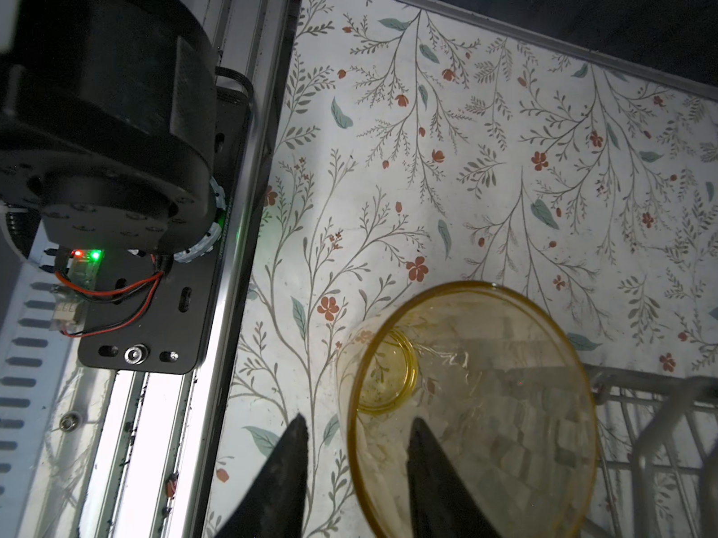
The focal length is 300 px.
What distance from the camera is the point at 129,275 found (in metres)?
0.199

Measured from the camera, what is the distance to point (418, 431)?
0.298 ft

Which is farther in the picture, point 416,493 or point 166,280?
point 166,280

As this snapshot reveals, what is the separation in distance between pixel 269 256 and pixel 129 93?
14.2cm

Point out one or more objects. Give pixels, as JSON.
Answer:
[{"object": "clear yellow plastic tumbler", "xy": [480, 372]}]

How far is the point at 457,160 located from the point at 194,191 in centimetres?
22.9

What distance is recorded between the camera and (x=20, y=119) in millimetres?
69

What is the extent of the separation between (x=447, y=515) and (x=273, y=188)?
21.8 cm

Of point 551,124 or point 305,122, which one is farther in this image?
point 551,124

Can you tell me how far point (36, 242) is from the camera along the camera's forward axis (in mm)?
198

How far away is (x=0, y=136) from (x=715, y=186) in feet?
1.768

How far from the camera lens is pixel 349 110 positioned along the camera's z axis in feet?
0.843

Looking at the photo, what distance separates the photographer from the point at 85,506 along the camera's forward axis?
18.2 centimetres

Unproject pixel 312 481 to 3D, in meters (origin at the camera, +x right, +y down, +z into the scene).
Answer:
(-0.031, 0.135, 0.208)

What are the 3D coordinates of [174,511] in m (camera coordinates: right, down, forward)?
(-0.116, 0.143, 0.192)

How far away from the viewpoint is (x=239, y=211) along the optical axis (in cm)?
22.5

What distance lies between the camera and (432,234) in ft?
0.831

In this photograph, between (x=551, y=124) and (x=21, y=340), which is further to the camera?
(x=551, y=124)
